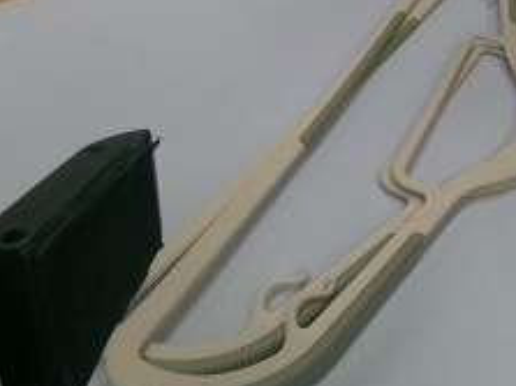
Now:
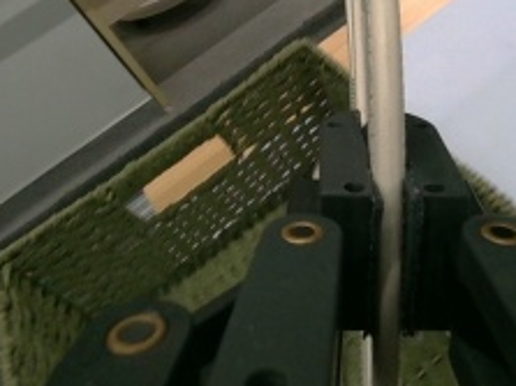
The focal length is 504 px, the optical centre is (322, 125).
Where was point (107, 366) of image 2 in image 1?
on the gripper
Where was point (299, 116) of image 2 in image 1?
out of view
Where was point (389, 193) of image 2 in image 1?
moved
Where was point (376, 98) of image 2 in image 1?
moved
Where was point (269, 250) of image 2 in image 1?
on the gripper
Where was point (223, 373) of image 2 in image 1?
on the gripper
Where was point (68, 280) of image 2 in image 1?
out of view
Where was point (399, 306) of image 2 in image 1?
on the gripper
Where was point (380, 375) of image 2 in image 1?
on the gripper
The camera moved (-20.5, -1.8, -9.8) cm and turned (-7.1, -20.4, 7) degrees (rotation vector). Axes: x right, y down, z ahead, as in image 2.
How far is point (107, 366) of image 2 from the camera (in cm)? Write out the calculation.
Same point in image 1: it moves with the camera, so can't triangulate
Estimated depth ≈ 5.2 cm
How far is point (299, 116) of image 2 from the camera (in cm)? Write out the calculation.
Same point in image 1: out of view, so can't triangulate
Estimated depth ≈ 39.8 cm
